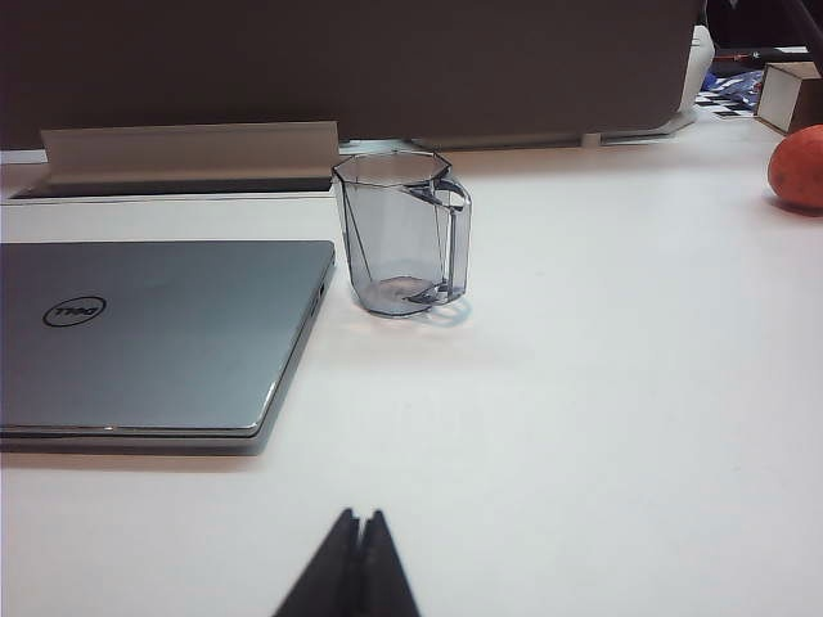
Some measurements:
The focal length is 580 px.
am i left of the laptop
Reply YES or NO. NO
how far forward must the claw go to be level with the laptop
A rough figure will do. 23 centimeters more.
